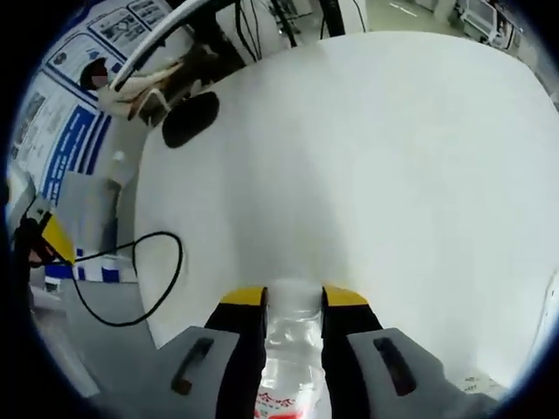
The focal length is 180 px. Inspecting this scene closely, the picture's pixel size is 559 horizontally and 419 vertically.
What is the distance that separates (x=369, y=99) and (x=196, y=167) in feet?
0.643

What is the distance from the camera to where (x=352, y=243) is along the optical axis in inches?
4.87

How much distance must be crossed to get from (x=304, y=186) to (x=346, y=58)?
17.4 cm

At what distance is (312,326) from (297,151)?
0.468 feet

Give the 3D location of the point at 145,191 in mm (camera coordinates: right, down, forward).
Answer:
(-222, -18, 221)

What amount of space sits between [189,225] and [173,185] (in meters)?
0.065

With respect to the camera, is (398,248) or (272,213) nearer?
(398,248)

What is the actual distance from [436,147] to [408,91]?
0.070 metres

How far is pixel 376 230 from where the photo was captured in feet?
0.395

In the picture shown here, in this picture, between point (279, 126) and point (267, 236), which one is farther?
point (279, 126)

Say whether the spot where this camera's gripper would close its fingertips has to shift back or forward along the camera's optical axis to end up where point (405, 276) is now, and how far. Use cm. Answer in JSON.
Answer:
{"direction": "back", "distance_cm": 2.2}

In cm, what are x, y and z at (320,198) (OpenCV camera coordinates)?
(2.4, -0.3, 13.9)

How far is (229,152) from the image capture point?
0.585 ft

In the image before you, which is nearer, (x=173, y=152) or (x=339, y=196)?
(x=339, y=196)

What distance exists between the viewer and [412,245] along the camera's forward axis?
10.9 cm

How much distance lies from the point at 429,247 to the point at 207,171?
0.707ft

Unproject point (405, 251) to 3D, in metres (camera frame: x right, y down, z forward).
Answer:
(0.082, 0.035, 0.110)

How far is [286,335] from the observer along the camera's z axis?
11.9 cm

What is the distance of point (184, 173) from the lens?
7.67 inches

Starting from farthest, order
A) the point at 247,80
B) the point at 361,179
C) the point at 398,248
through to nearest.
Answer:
the point at 247,80 → the point at 361,179 → the point at 398,248

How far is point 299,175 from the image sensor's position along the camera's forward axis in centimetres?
14.8

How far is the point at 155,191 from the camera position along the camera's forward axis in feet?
0.690

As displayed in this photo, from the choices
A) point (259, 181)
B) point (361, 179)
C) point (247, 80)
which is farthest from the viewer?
point (247, 80)

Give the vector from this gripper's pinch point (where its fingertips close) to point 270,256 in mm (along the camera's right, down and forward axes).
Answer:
(-26, -14, 12)

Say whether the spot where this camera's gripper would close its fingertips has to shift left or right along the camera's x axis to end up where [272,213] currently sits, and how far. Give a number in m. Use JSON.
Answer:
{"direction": "left", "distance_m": 0.025}

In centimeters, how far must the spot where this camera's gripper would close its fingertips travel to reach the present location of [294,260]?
1.6

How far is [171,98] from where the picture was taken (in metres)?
0.923
